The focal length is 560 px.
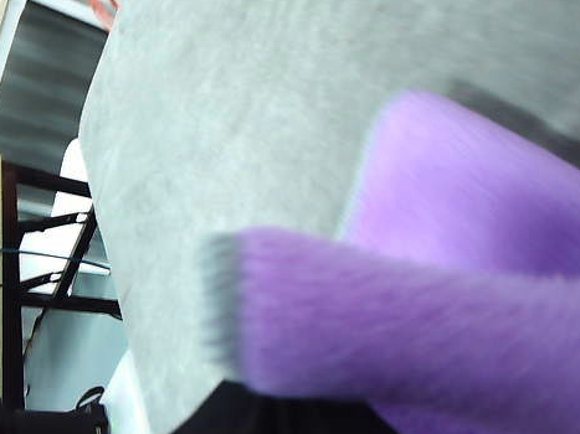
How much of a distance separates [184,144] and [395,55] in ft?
0.638

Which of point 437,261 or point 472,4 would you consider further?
point 472,4

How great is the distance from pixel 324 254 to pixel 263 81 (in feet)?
0.767

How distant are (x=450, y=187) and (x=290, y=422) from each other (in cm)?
9.3

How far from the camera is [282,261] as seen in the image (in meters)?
0.091

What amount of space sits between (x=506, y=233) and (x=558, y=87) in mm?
49

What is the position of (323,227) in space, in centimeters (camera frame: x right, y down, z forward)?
(1.4, 0.5, 24.2)

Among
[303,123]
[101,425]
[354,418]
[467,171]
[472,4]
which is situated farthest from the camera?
[101,425]

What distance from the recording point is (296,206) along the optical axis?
10.27 inches

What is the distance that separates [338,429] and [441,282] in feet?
0.099

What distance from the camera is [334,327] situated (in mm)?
86

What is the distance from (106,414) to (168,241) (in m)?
0.134

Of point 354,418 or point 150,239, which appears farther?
point 150,239

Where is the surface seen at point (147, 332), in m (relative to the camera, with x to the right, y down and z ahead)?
(-0.094, 0.076, 0.368)

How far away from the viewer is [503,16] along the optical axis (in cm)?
18.8

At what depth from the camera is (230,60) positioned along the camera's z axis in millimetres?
352

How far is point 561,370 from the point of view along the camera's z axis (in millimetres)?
95

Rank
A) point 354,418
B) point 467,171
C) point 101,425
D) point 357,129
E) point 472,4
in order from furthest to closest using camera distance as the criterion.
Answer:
1. point 101,425
2. point 357,129
3. point 472,4
4. point 467,171
5. point 354,418

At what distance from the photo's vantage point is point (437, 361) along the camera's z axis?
3.53 inches

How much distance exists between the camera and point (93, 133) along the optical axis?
0.583m

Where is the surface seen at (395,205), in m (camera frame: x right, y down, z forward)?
(0.035, -0.004, 0.187)

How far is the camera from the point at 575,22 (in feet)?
0.545
